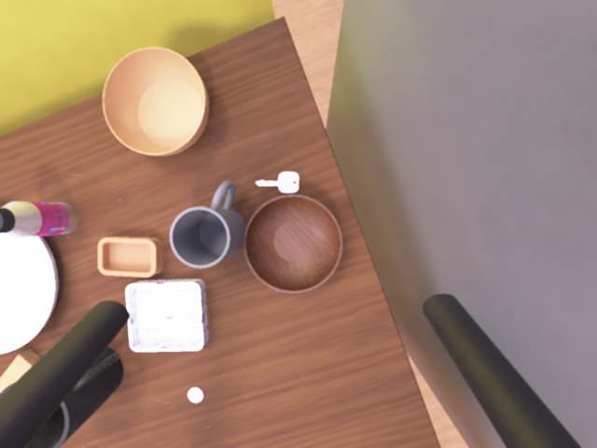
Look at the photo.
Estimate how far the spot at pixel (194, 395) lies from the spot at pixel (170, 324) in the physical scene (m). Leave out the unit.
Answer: 0.109
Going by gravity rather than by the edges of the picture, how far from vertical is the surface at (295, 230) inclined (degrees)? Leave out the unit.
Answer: 90
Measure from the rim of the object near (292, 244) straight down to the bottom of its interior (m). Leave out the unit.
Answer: 0.032
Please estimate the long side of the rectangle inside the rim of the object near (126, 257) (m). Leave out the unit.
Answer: 0.069
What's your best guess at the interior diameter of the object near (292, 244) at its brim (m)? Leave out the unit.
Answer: 0.120
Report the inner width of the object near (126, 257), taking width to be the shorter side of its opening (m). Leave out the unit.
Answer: 0.039
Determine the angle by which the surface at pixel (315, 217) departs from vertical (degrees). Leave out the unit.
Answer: 55
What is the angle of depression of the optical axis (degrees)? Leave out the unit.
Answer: 86
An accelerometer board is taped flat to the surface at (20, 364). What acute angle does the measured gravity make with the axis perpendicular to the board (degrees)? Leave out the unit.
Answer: 2
